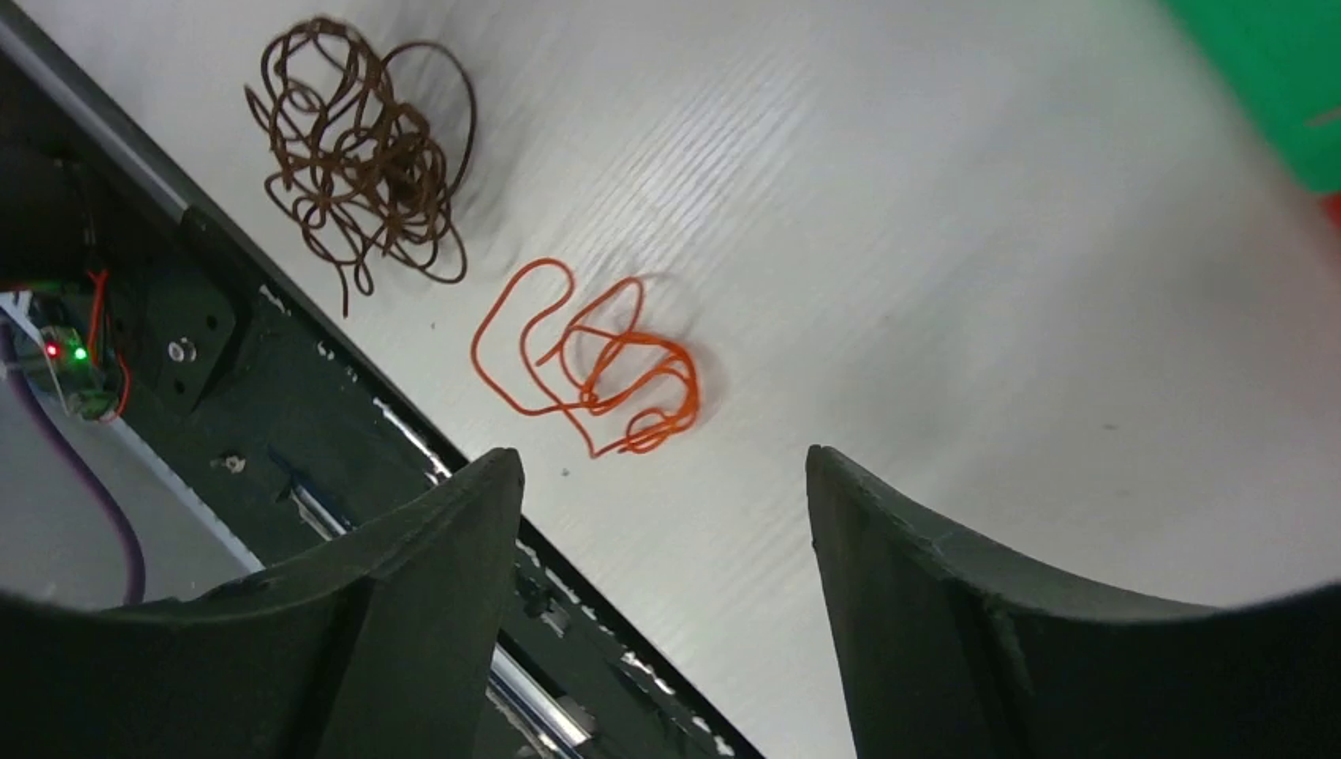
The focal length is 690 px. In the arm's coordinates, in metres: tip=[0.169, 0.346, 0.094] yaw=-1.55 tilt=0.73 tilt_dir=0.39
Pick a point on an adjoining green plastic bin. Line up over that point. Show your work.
Adjoining green plastic bin: at (1269, 40)
Spot straight below the gripper: (742, 378)
Gap right in the picture ≈ 0.117 m
Gap up in the picture ≈ 0.087 m
Picture right, in the arm's axes = (cos(yaw), sin(yaw)) = (cos(-1.55), sin(-1.55)) = (0.021, -1.000)
Picture up, in the arm's axes = (-sin(yaw), cos(yaw)) = (1.000, 0.021)
Move = gap right × picture right + gap up × picture up = 0.117 × (0.021, -1.000) + 0.087 × (1.000, 0.021) = (0.089, -0.115) m
New position = tip + move = (0.169, 0.346) + (0.089, -0.115) = (0.258, 0.231) m
Distance to move = √(0.089² + (-0.115)²) = 0.145 m
Already lined up (within 0.02 m)? 0.145 ≥ 0.02, so no
